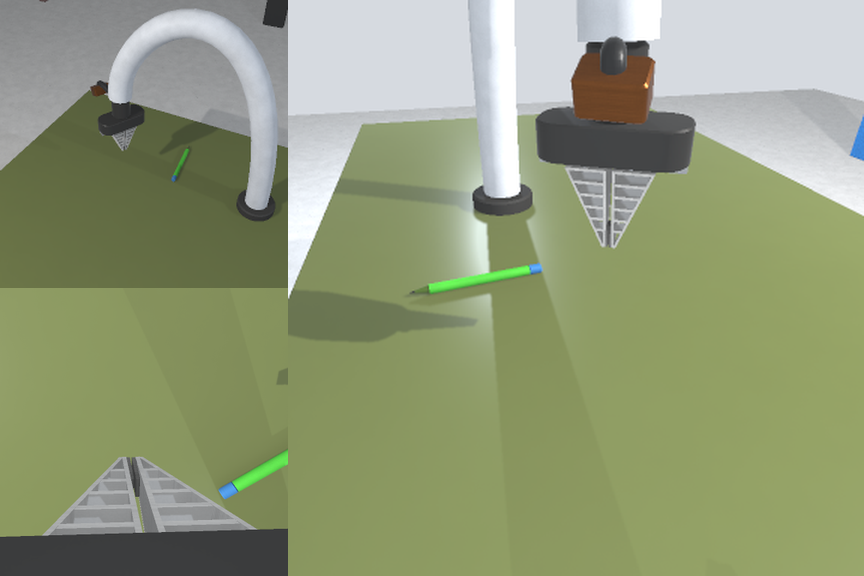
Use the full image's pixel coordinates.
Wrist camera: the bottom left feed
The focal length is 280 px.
distance camera to the spot at <100, 388> ... 219 mm
deeper object, the spot at <32, 442> vs the spot at <259, 459> ... the spot at <259, 459>
farther object (the spot at <53, 347> | the spot at <231, 458>) ... the spot at <231, 458>
the spot at <262, 325> distance from lens ... 216 mm
the spot at <179, 423> depth value ... 241 mm
